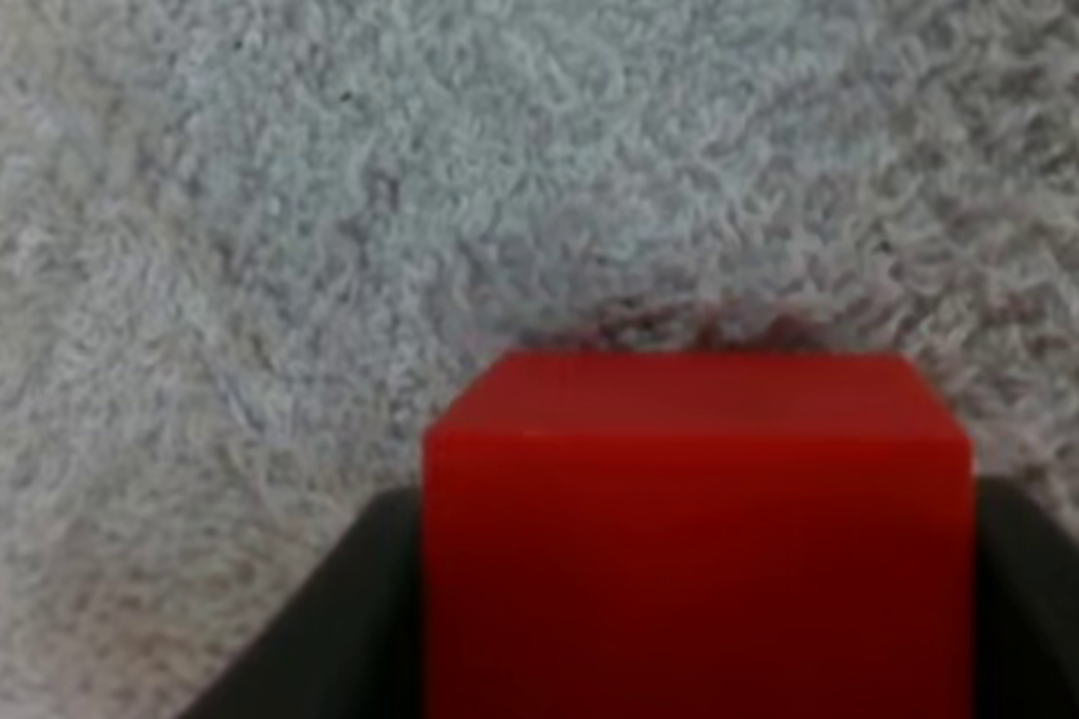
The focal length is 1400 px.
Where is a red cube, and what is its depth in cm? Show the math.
Position in the image: (692, 535)
Endpoints: (425, 536), (971, 536)
Span in pixels = 971 - 425 = 546 px
Real span ≈ 3.7 cm
Depth = focal length × real span / span in pixels = 1400 × 3.7 / 546 = 9.5 cm
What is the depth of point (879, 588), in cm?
9.5
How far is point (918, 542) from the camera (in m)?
0.095
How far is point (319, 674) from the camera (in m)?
0.080
